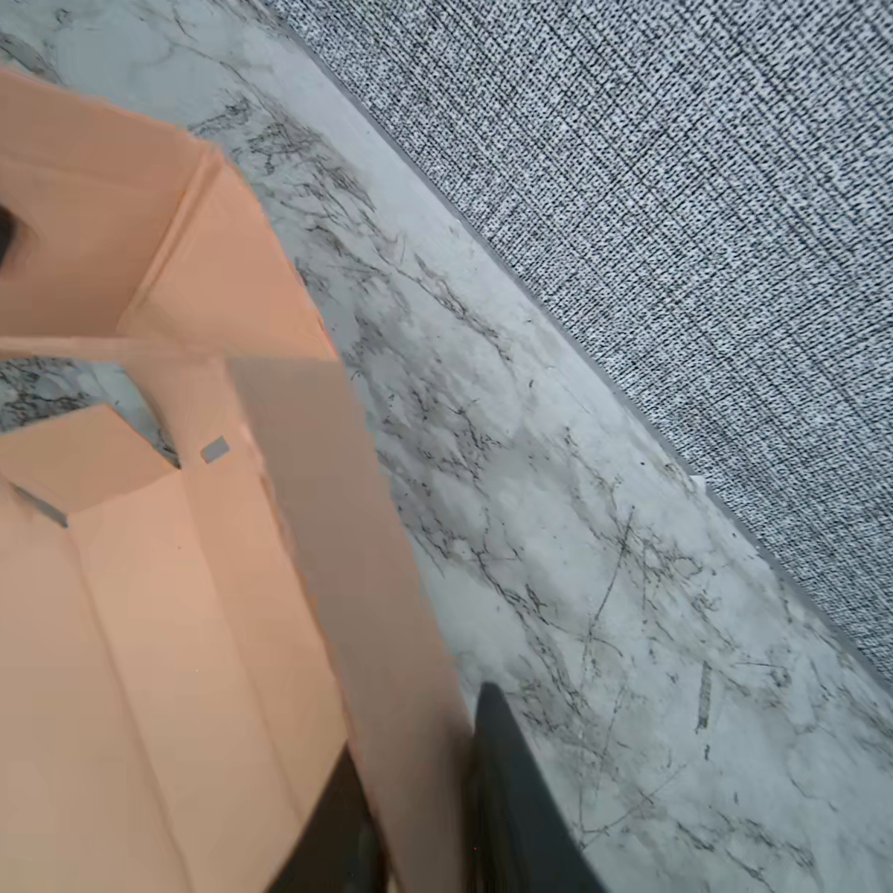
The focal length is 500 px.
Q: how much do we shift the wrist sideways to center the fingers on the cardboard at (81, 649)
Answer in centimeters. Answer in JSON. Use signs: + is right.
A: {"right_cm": -13.1}
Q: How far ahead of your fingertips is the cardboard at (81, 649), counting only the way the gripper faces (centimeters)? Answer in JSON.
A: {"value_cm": 6.5}
